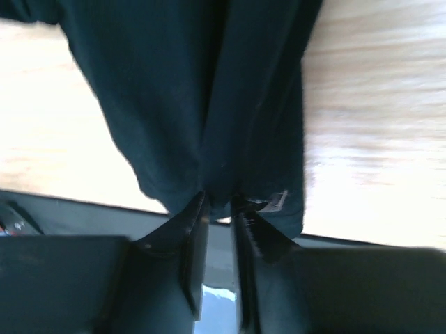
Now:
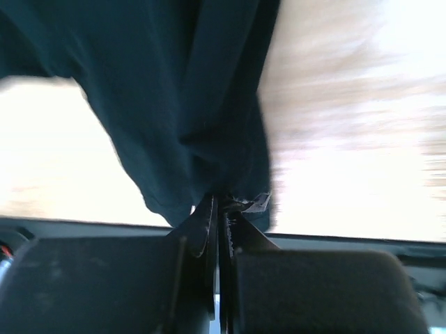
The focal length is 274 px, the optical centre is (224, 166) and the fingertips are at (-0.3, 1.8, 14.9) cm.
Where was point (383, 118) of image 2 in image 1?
out of view
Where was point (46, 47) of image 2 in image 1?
out of view
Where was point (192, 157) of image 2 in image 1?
[203, 136]
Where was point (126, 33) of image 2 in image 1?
out of view
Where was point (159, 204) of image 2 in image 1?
[157, 189]
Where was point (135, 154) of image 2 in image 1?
[129, 127]
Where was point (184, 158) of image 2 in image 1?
[192, 136]
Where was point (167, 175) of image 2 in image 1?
[168, 153]
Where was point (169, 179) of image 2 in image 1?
[170, 158]
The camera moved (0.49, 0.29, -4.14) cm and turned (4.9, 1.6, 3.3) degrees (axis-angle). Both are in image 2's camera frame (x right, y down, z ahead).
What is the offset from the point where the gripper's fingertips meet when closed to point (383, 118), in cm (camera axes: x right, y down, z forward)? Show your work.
In image 1: out of view, so can't triangulate
Estimated depth ~ 13.7 cm
Right of the camera ~ 8.1 cm
Down from the camera ~ -2.4 cm
From the fingertips = (right, down, depth) - fingertips = (8.1, -2.4, 13.7) - (-0.3, 1.8, 14.9) = (8.4, -4.2, -1.2) cm
Is that point where the fingertips would close? no
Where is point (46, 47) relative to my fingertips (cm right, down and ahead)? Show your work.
In image 1: out of view, so can't triangulate
Estimated depth ~ 15.7 cm
Right of the camera = (x - centre x) * depth / focal length = (46 - 224) * 15.7 / 274 = -10.2 cm
Down from the camera = (y - centre y) * depth / focal length = (47 - 166) * 15.7 / 274 = -6.8 cm
From the fingertips = (right, down, depth) - fingertips = (-10.2, -6.8, 15.7) - (-0.3, 1.8, 14.9) = (-9.9, -8.6, 0.8) cm
Is that point where the fingertips would close? no
